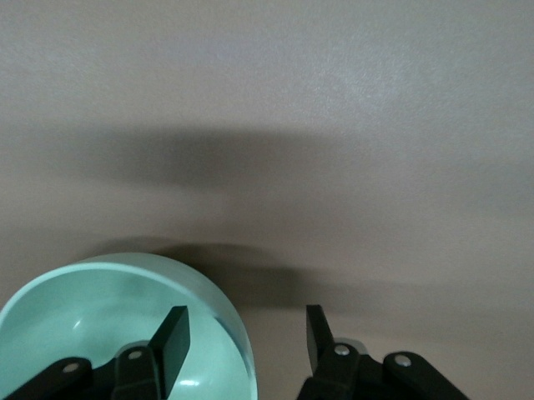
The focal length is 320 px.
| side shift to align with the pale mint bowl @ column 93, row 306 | Left 0.100 metres |
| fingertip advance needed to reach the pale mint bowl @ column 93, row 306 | 0.040 metres |
